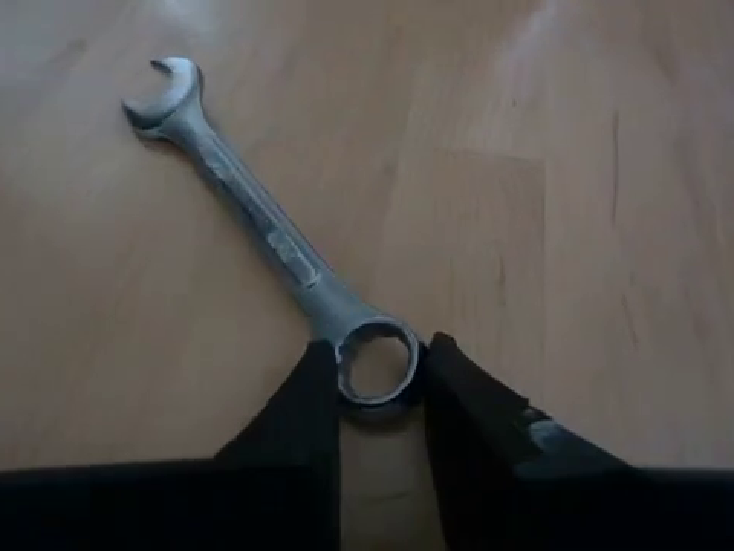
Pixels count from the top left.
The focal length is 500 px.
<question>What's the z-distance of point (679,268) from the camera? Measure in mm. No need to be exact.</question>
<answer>130</answer>
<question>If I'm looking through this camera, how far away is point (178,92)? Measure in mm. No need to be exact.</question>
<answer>159</answer>
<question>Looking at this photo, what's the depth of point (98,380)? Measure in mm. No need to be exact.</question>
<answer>113</answer>
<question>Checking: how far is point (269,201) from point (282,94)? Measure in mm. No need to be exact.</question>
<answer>51</answer>
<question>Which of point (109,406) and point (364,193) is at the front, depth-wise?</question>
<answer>point (109,406)</answer>
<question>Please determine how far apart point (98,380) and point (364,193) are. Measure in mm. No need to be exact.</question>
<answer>85</answer>
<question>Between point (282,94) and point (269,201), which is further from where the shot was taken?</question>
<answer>point (282,94)</answer>
